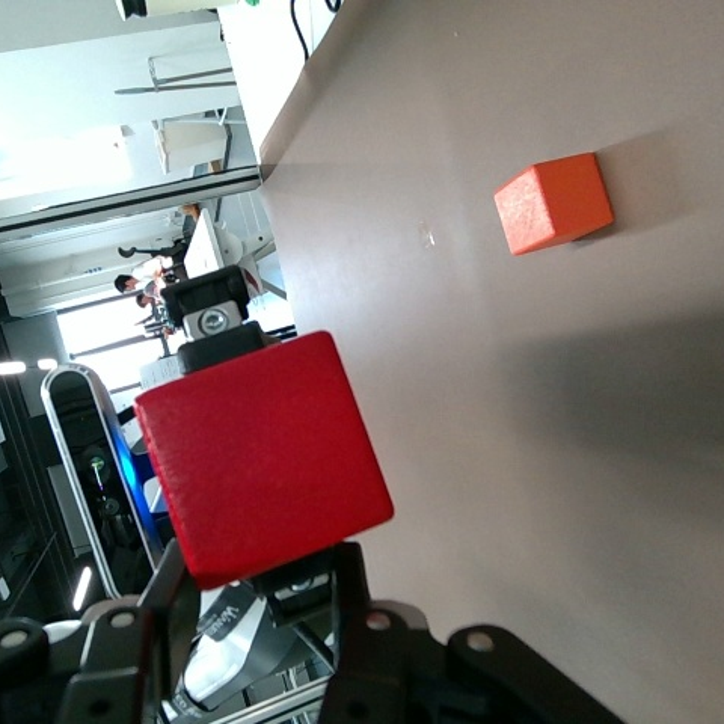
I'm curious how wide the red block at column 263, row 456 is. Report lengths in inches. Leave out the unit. 2.2
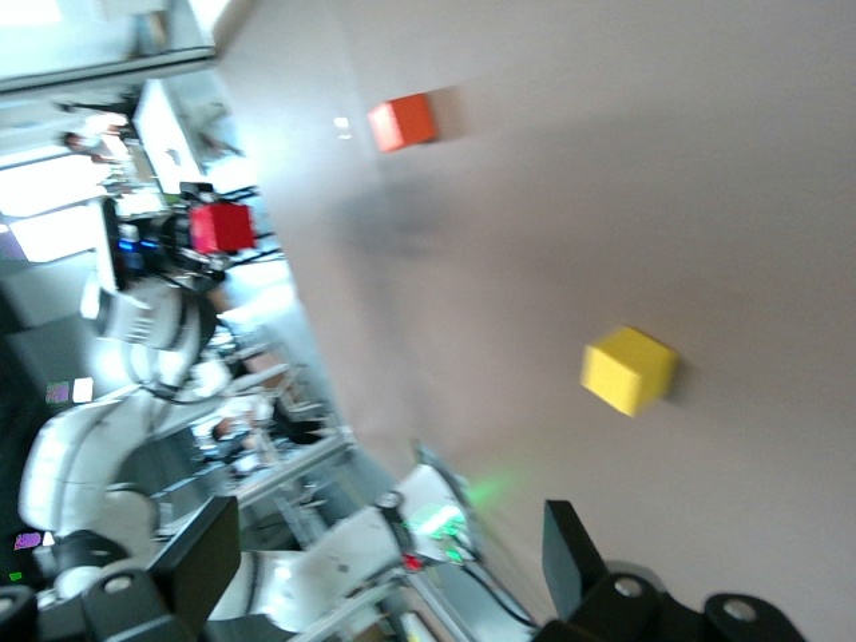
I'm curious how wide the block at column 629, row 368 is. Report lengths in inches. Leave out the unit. 3.1
